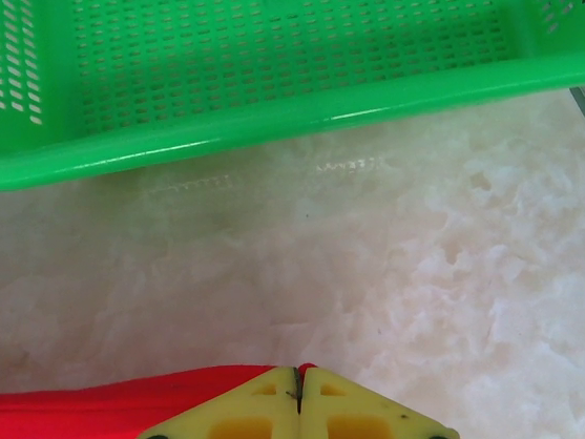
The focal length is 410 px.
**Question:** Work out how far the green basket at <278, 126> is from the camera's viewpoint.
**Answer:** 0.165 metres

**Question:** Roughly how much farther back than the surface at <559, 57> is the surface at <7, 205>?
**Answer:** 0.098 metres

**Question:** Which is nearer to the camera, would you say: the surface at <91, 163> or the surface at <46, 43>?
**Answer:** the surface at <91, 163>

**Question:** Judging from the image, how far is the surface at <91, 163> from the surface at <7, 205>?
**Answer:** 0.144 metres

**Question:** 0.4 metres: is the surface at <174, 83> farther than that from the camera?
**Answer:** no

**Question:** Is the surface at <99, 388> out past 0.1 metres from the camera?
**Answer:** yes

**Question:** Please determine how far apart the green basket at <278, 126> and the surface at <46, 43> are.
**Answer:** 0.192 metres

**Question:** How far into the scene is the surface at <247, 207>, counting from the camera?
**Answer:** 0.259 metres

